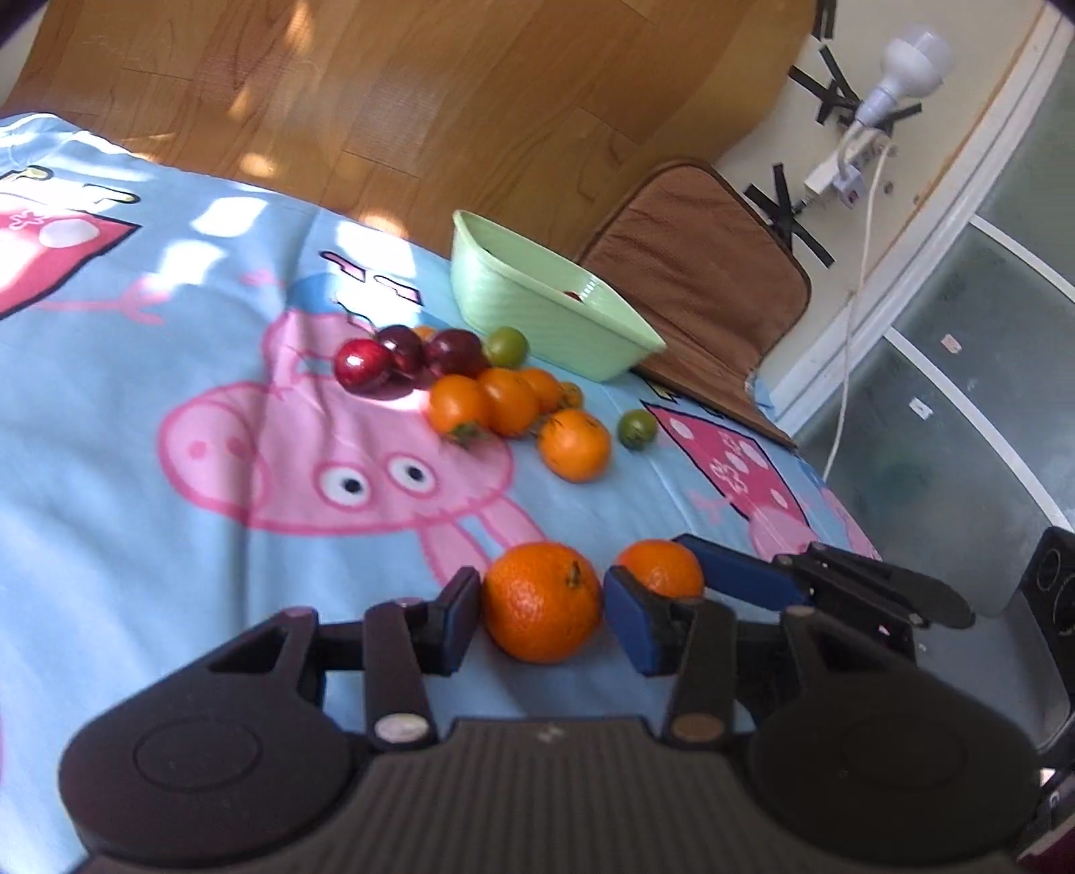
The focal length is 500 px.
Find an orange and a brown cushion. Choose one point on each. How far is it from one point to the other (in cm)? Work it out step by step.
Orange: at (543, 589), depth: about 13.9 cm
Brown cushion: at (684, 250), depth: about 54.8 cm
Offset in the image plane: about 33.3 cm
Depth offset = 54.8 - 13.9 = 40.9 cm
Straight-line distance = sqrt(offset in the image plane^2 + depth offset^2) = sqrt(33.3^2 + 40.9^2) = 52.7 cm
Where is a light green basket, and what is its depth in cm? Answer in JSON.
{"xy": [509, 280], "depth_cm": 30.3}
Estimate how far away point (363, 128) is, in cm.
36.6
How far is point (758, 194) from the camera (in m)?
0.535
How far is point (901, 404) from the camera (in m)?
0.647
